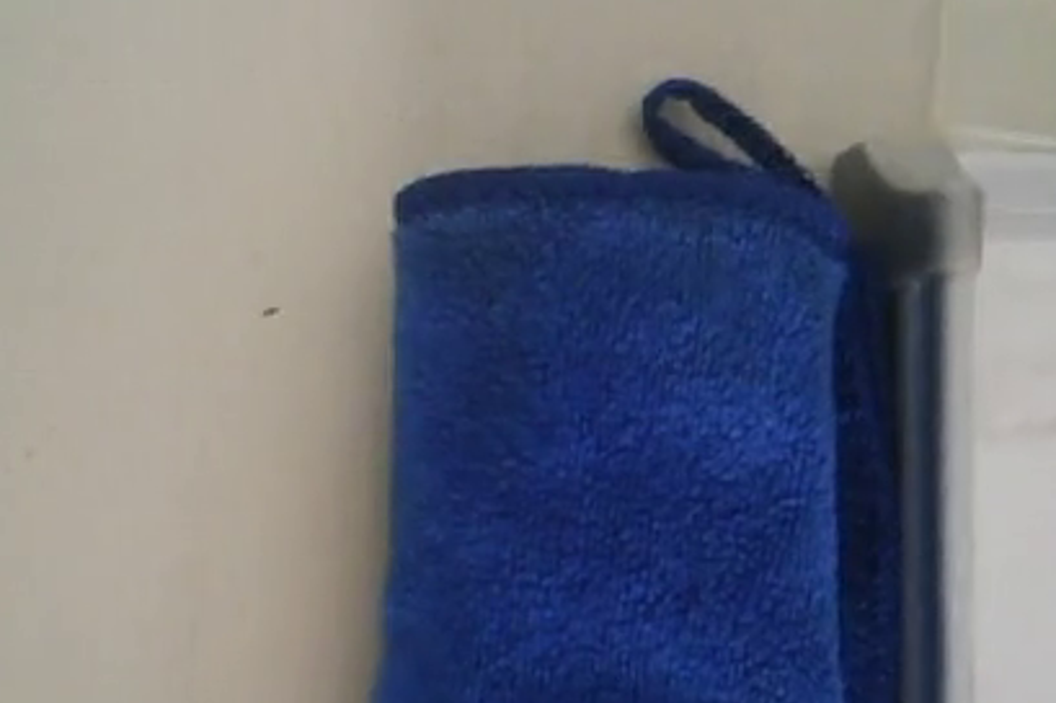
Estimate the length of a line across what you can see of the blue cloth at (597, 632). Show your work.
True size ≈ 7.7 cm
Edges: (383, 620), (896, 651)
Apparent size = √((896 − 383)² + (651 − 620)²) = 514 px
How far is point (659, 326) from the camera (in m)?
0.168
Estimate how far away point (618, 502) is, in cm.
16.5
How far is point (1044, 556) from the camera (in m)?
0.211
